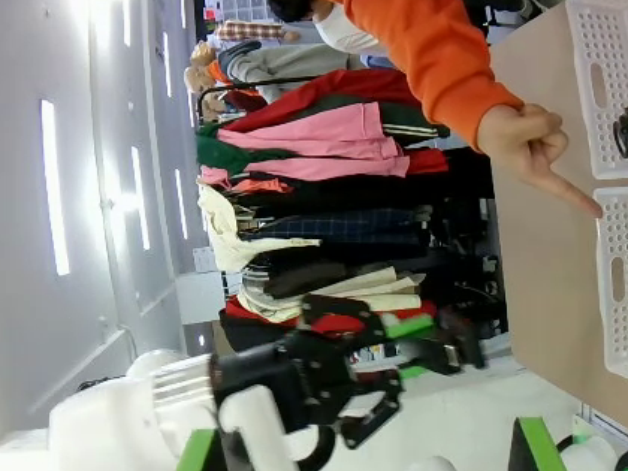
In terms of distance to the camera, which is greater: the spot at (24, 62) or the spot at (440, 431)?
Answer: the spot at (24, 62)
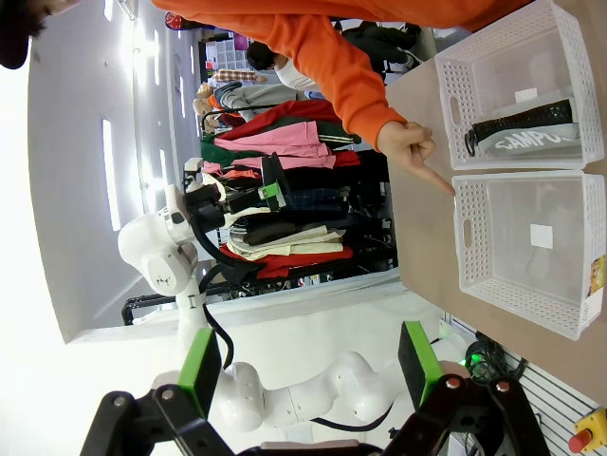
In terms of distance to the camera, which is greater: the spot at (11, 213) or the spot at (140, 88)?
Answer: the spot at (140, 88)
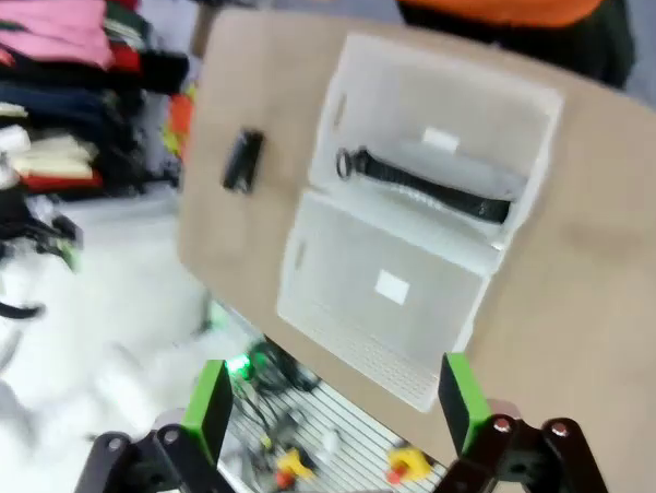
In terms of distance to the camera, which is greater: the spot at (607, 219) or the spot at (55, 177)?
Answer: the spot at (55, 177)
